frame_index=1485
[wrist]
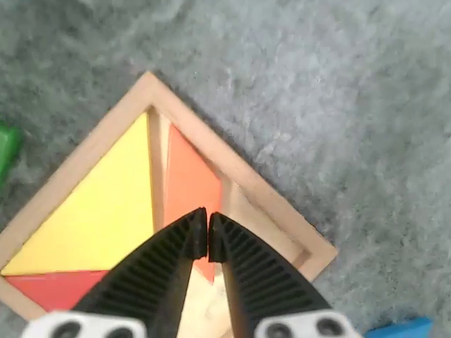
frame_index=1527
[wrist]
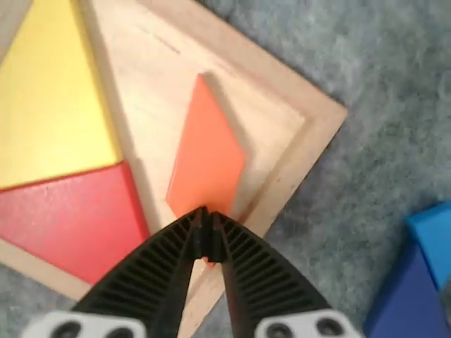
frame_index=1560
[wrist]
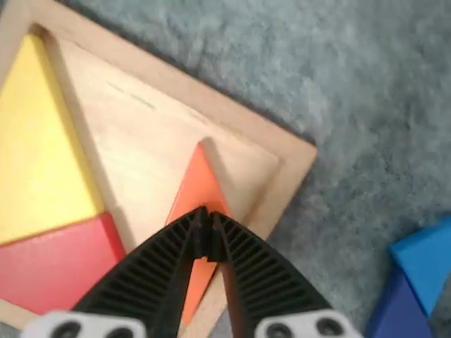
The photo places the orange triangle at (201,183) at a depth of 0.123 m.
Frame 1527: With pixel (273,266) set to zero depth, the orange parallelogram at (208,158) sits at 0.030 m.
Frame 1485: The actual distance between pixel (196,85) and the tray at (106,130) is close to 0.044 m.
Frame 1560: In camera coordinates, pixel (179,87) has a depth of 0.113 m.
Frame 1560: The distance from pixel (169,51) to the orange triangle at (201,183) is 0.050 m.
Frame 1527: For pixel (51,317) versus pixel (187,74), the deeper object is pixel (187,74).
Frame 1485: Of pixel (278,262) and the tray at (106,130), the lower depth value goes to pixel (278,262).
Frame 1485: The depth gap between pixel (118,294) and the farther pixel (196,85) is 0.062 m.
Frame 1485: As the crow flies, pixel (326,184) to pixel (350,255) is 0.041 m.
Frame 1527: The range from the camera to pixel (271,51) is 0.118 m.
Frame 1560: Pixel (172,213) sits 0.126 m from the camera.
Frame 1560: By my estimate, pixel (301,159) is 0.118 m from the camera.
